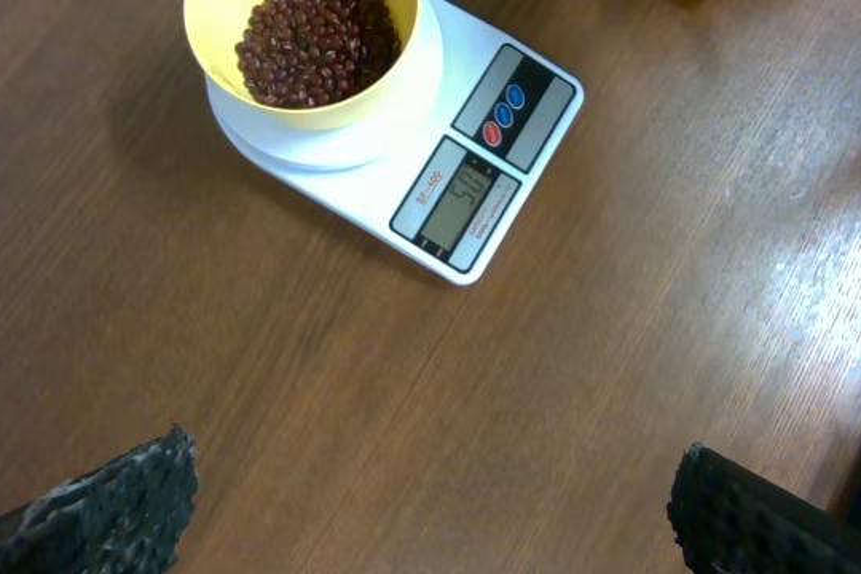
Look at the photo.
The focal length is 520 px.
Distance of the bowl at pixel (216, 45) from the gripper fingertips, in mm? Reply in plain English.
Around 270 mm to the bowl at pixel (216, 45).
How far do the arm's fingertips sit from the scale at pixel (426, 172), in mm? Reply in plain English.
The scale at pixel (426, 172) is 240 mm away.
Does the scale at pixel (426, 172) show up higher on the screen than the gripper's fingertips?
Yes.
